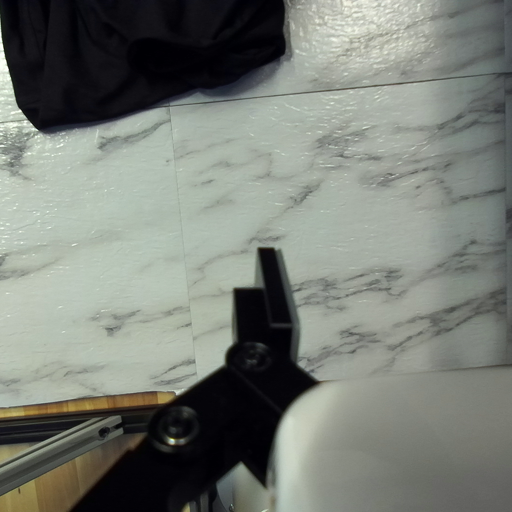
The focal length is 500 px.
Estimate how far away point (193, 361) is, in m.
0.492
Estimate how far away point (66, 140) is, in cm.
45.8
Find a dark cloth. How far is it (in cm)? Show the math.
Location: (105, 56)
Edges: (8, 64), (262, 64)
Apparent span = 262 − 8 = 254 px
Real span ≈ 22.6 cm
Depth = focal length × real span / apparent span = 500 × 22.6 / 254 = 44.5 cm
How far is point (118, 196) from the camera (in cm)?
46.7
